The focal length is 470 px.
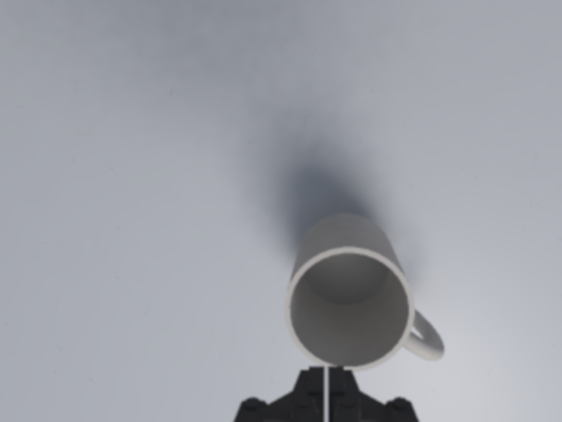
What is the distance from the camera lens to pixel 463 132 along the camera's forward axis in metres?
0.309

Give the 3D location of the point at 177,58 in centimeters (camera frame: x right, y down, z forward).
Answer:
(-7.0, -10.5, 32.2)

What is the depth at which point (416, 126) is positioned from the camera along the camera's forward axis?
12.27 inches

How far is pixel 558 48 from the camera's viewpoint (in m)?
0.290

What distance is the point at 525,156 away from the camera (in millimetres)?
307

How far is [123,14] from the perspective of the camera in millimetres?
320

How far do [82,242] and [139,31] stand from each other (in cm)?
15.6

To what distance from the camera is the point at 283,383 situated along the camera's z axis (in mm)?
360

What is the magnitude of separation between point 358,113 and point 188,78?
0.120 m

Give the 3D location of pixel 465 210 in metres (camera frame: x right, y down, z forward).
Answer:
(0.130, 0.000, 0.319)

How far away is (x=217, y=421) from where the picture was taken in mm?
372

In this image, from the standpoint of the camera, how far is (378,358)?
254 mm
